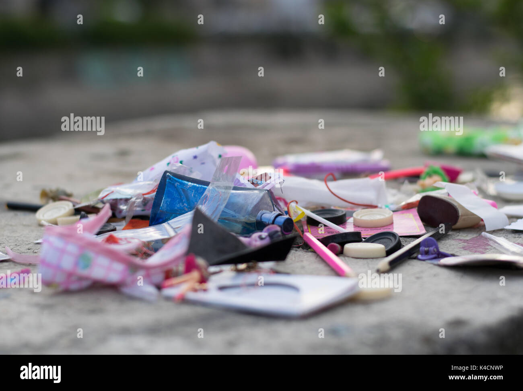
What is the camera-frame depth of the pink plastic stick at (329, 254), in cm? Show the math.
Opposite edges: (303, 233), (351, 277)
Real size across the view: about 3.6 cm
Size in the image = sqrt((351 - 303)^2 + (277 - 233)^2) = 65 px
Focal length: about 1120 px
Depth = focal length * real size / size in the image = 1120 * 3.6 / 65 = 62.0 cm
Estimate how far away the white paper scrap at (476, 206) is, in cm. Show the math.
Opposite edges: (449, 182), (502, 228)
Real size across the view: about 4.4 cm
Size in the image = sqrt((502 - 449)^2 + (228 - 182)^2) = 70 px
Depth = focal length * real size / size in the image = 1120 * 4.4 / 70 = 70.4 cm
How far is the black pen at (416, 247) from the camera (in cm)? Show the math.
Opposite edges: (376, 271), (449, 224)
Real size across the view: about 4.9 cm
Size in the image = sqrt((449 - 376)^2 + (271 - 224)^2) = 87 px
Depth = focal length * real size / size in the image = 1120 * 4.9 / 87 = 63.1 cm
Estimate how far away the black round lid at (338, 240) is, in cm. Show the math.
Opposite edges: (318, 240), (361, 234)
Real size across the view: about 2.5 cm
Size in the image = sqrt((361 - 318)^2 + (240 - 234)^2) = 43 px
Depth = focal length * real size / size in the image = 1120 * 2.5 / 43 = 65.1 cm
